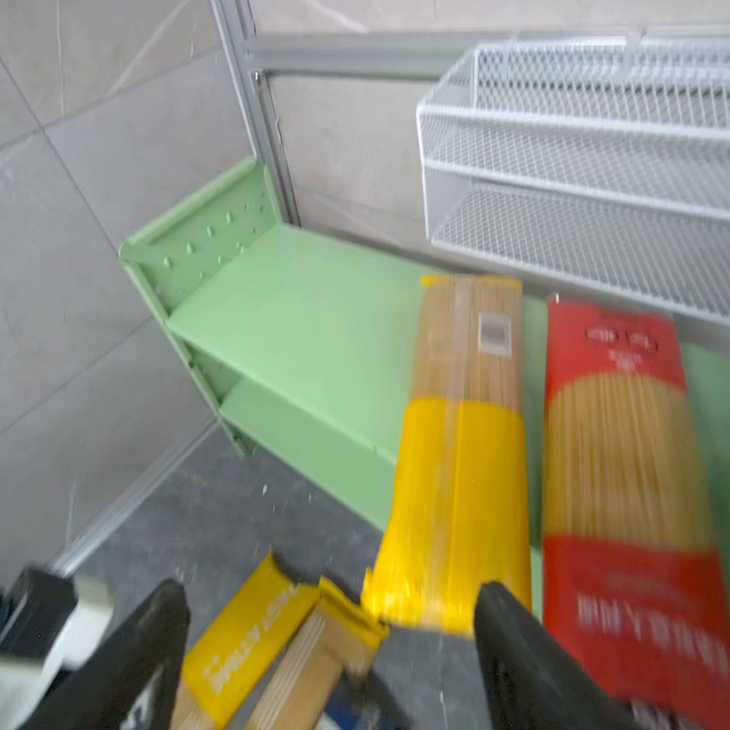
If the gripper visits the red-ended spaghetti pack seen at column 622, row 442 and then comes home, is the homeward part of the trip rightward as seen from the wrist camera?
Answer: no
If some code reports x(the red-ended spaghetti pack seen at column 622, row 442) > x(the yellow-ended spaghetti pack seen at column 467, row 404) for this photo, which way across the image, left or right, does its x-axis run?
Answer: right
